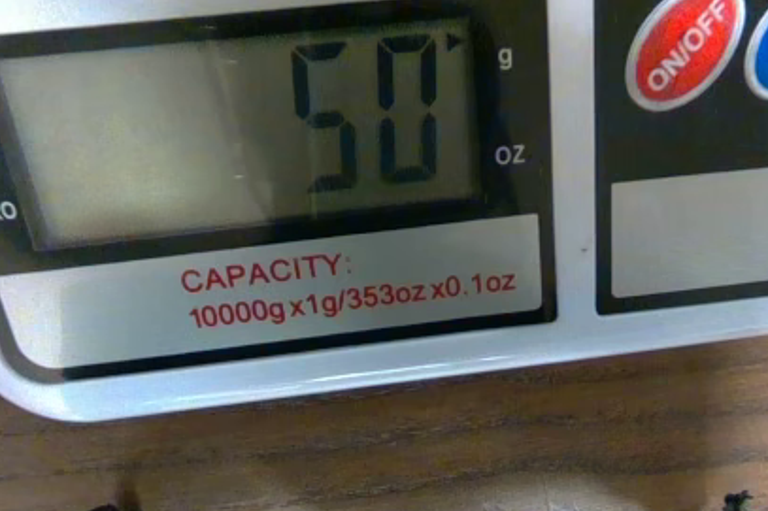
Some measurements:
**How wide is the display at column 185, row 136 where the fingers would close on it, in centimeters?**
Around 2 centimeters across.

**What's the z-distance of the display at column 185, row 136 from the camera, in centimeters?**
Maybe 7 centimeters.

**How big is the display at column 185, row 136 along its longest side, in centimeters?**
Roughly 5 centimeters.

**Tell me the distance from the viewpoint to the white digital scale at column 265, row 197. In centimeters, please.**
Around 7 centimeters.

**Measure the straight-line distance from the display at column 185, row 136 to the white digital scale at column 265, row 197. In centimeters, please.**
Approximately 1 centimeter.

